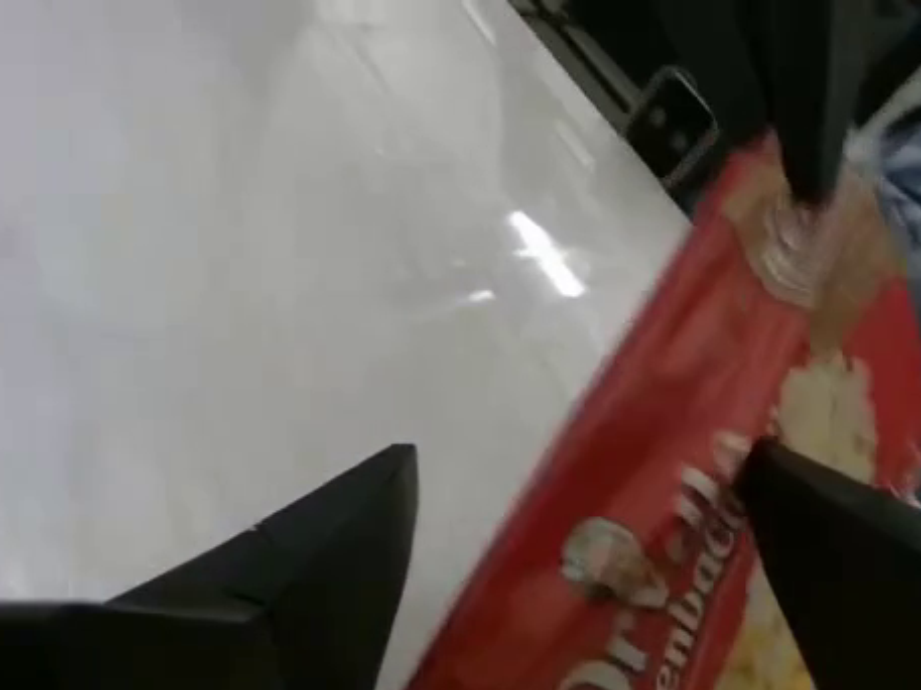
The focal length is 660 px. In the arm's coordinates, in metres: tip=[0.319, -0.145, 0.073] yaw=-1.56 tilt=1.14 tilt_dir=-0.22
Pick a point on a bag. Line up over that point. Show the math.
Bag: pixel (722, 503)
Spot straight below the gripper: (585, 484)
Gap right in the picture: about 0.014 m
Gap up in the picture: about -0.007 m
Picture right, in the arm's axes = (cos(yaw), sin(yaw)) = (cos(-1.56), sin(-1.56)) = (0.011, -1.000)
Picture up, in the arm's axes = (-sin(yaw), cos(yaw)) = (1.000, 0.011)
Move = gap right * picture right + gap up * picture up = 0.014 * (0.011, -1.000) + (-0.007) * (1.000, 0.011) = (-0.007, -0.014) m
New position = tip + move = (0.319, -0.145) + (-0.007, -0.014) = (0.312, -0.159) m
Distance to move = sqrt((-0.007)^2 + (-0.014)^2) = 0.016 m
Lined up before the move (within 0.02 m)? 0.016 < 0.02, so yes
